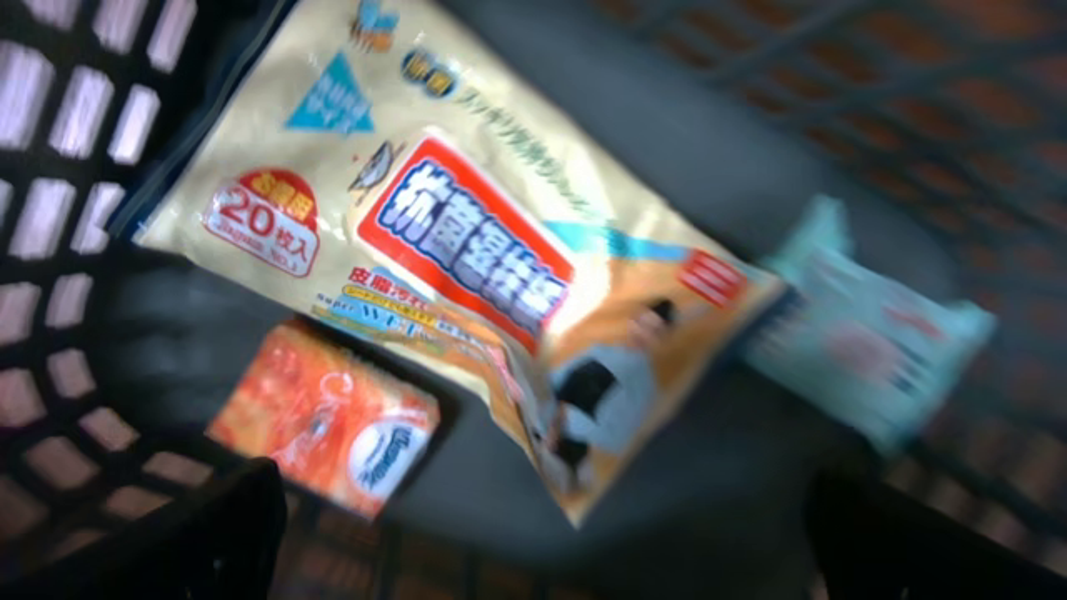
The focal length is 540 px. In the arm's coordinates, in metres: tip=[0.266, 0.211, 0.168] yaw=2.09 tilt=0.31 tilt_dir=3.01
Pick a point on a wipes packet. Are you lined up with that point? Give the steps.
Wipes packet: pixel (499, 285)
Spot straight below the gripper: (477, 330)
Error right in the picture ≈ 0.008 m
Error up in the picture ≈ 0.016 m
Picture right, in the arm's axes = (cos(yaw), sin(yaw)) = (cos(2.09), sin(2.09)) = (-0.496, 0.868)
Picture up, in the arm's axes = (-sin(yaw), cos(yaw)) = (-0.868, -0.496)
Move = error right × picture right + error up × picture up = 0.008 × (-0.496, 0.868) + 0.016 × (-0.868, -0.496) = (-0.018, -0.001) m
New position = tip + move = (0.266, 0.211) + (-0.018, -0.001) = (0.248, 0.210) m
Distance to move = √((-0.018)² + (-0.001)²) = 0.018 m
Lined up (within 0.02 m)? 0.018 < 0.02, so yes
